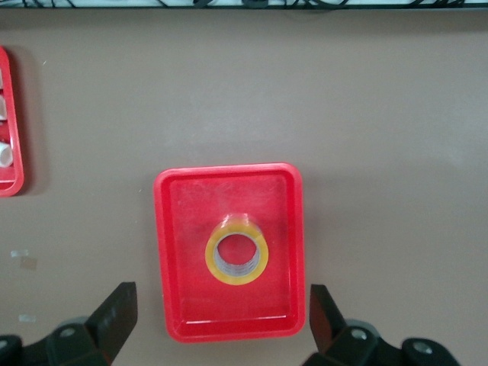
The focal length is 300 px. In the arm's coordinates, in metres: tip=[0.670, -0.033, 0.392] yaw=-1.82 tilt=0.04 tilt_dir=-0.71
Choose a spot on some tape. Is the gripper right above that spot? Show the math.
Tape: at (236, 274)
Where the gripper would land: (234, 200)
Gap right in the image ≈ 0.003 m
Gap up in the image ≈ -0.129 m
Image right, in the arm's axes = (cos(yaw), sin(yaw)) = (cos(-1.82), sin(-1.82)) = (-0.247, -0.969)
Image up, in the arm's axes = (-sin(yaw), cos(yaw)) = (0.969, -0.247)
Move = gap right · image right + gap up · image up = 0.003 · (-0.247, -0.969) + (-0.129) · (0.969, -0.247) = (-0.126, 0.029) m
New position = tip + move = (0.670, -0.033) + (-0.126, 0.029) = (0.544, -0.004) m
Length of the move = √((-0.126)² + 0.029²) = 0.129 m
Lined up (within 0.02 m)? 0.129 ≥ 0.02, so no
